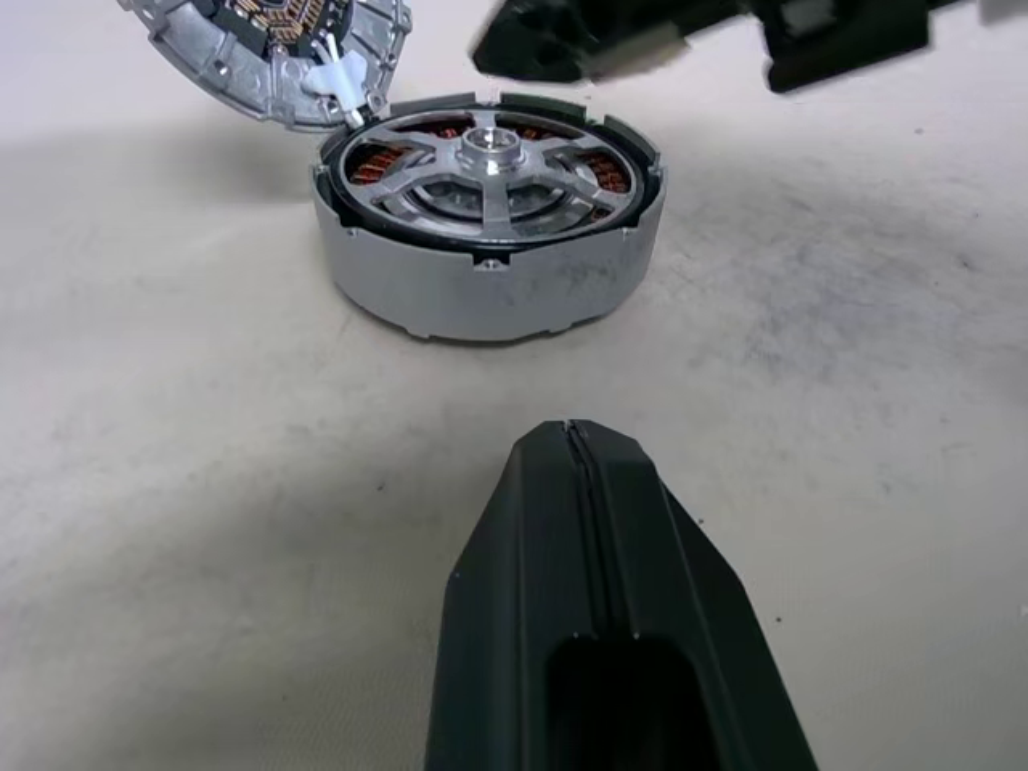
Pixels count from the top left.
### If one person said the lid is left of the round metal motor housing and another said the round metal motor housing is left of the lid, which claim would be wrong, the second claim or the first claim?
The second claim

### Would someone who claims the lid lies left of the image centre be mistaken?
No

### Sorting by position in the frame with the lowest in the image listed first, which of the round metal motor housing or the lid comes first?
The round metal motor housing

